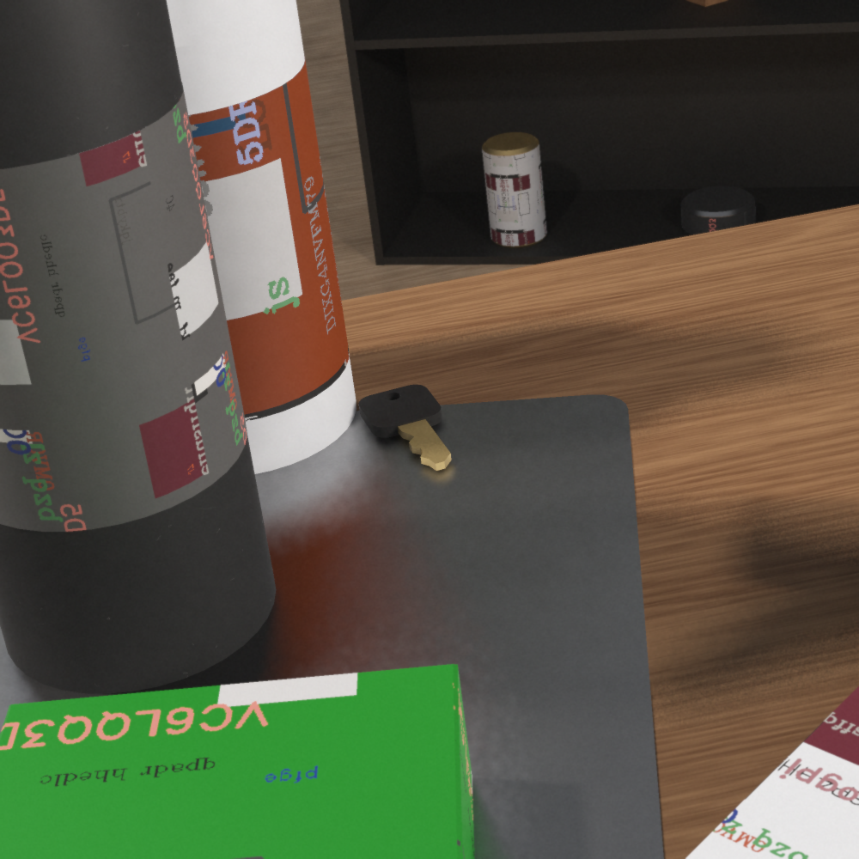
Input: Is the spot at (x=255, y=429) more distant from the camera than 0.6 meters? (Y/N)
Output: N
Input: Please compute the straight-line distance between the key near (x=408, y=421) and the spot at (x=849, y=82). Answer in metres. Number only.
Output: 1.754
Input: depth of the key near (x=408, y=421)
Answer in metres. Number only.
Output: 0.447
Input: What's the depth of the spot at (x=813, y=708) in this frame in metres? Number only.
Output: 0.339
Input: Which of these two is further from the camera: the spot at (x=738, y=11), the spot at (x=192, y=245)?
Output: spot at (x=738, y=11)
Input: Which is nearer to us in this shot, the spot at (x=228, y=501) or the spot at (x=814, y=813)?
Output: spot at (x=814, y=813)
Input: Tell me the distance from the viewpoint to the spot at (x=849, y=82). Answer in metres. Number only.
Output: 2.081
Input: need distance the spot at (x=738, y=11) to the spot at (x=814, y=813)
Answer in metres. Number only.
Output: 1.756
